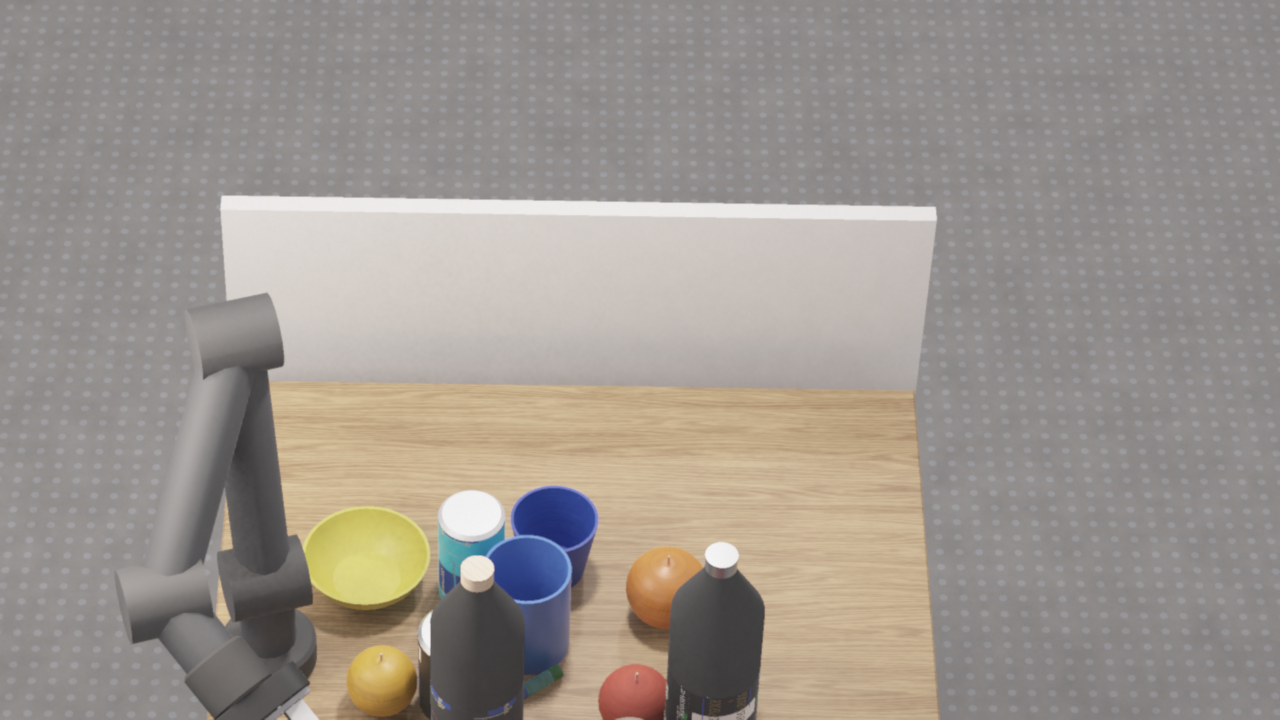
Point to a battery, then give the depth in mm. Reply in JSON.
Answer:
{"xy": [542, 680], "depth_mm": 3811}

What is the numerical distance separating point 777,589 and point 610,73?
1983 mm

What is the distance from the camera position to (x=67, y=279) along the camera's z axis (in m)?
5.453

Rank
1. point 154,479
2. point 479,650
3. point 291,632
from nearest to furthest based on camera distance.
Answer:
1. point 479,650
2. point 291,632
3. point 154,479

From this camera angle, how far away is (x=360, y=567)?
3.915 m

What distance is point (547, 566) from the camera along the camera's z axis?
12.575 ft

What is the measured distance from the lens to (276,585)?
3.713 meters

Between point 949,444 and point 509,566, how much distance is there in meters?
1.560

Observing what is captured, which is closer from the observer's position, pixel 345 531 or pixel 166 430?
pixel 345 531

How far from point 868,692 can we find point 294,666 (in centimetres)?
60.2

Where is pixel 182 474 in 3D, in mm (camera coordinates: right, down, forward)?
(-422, 106, 3570)

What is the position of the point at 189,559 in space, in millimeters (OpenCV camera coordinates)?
(-416, 184, 3573)

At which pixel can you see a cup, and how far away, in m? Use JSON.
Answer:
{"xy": [559, 522], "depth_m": 3.924}

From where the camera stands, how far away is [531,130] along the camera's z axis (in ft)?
18.665

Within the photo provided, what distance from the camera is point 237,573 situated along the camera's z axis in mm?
3706

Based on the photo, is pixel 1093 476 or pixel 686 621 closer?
pixel 686 621

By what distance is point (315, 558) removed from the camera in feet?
12.790

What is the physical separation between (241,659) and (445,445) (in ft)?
1.753

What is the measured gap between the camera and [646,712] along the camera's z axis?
12.262ft
